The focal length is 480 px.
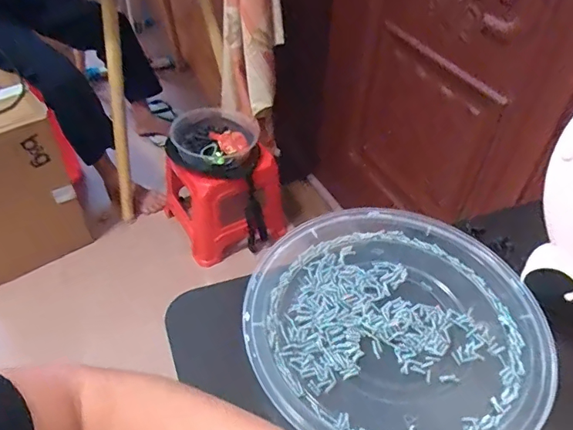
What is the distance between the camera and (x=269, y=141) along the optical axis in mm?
1531

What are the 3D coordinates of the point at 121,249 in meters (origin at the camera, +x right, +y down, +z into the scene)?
(-0.536, 0.113, 1.525)

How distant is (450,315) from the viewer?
39.9 centimetres

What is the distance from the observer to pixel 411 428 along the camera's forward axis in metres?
0.332

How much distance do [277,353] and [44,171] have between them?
4.076ft

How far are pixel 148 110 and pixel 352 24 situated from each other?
0.870 meters

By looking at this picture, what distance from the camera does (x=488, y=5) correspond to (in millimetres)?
1022

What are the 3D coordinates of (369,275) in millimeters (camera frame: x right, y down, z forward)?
(73, 53, 423)

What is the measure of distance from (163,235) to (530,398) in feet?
4.322

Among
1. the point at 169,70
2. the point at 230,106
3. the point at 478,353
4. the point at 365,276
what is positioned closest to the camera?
the point at 478,353

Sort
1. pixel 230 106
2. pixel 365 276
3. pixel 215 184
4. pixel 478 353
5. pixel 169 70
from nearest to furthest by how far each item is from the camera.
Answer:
pixel 478 353, pixel 365 276, pixel 215 184, pixel 230 106, pixel 169 70

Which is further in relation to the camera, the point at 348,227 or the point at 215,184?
the point at 215,184

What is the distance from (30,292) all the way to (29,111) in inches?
23.85

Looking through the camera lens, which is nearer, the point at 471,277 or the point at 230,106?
the point at 471,277

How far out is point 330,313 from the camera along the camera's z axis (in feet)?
1.293

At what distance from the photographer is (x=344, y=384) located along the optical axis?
1.160ft

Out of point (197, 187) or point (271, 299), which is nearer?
point (271, 299)

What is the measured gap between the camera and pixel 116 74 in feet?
4.987

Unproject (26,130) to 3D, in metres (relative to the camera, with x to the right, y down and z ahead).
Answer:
(-0.687, -0.222, 1.247)

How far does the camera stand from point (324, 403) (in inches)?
13.45

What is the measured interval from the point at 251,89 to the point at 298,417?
1.110 meters

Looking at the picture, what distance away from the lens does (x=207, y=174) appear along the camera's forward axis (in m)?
1.266

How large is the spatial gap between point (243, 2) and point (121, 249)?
82.6 cm
